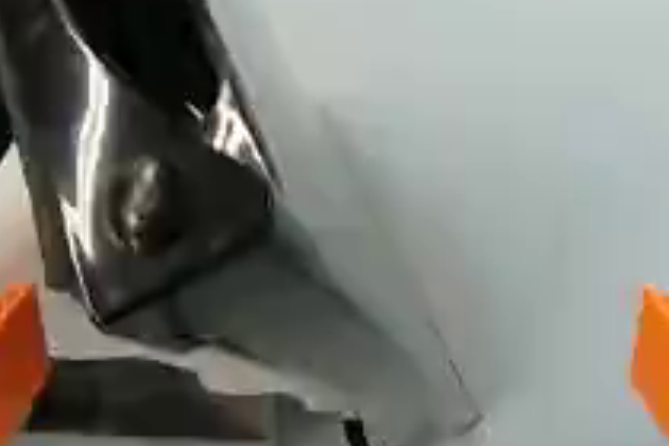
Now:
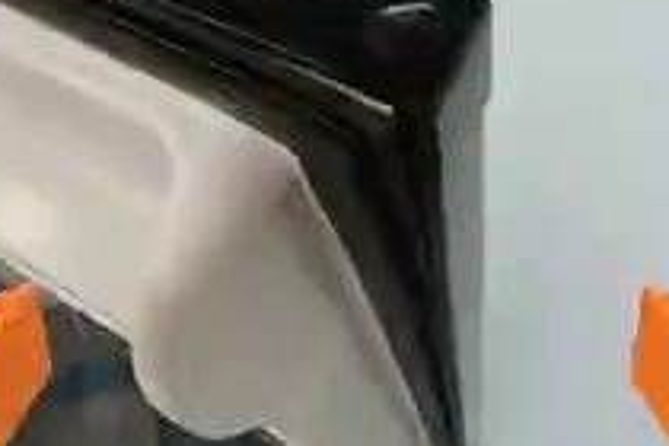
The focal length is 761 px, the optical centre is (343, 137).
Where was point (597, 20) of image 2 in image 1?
out of view
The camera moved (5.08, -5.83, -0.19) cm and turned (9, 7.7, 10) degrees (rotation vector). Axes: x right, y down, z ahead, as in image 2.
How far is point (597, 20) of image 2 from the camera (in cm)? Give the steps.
Same point in image 1: out of view, so can't triangulate
Depth by eye ≈ 109.1 cm
